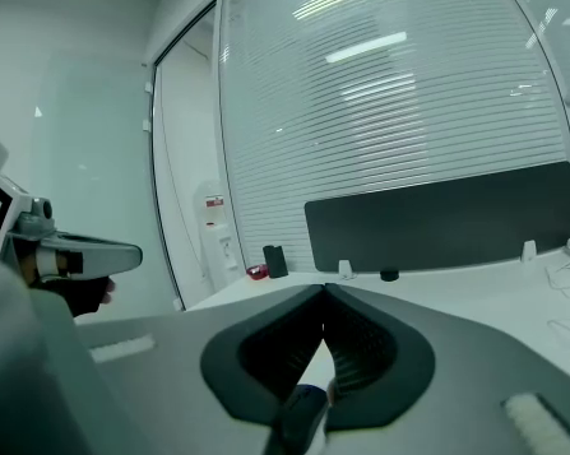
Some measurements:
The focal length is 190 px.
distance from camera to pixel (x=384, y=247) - 485 mm
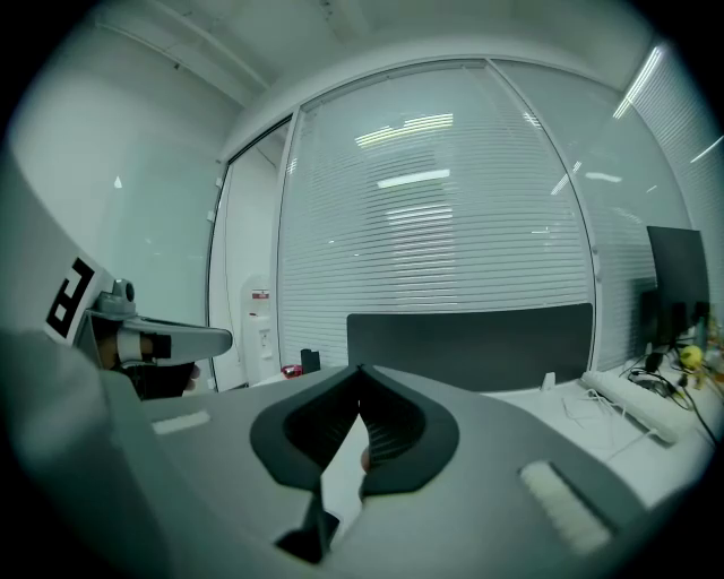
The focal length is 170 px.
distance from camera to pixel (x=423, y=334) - 452 mm
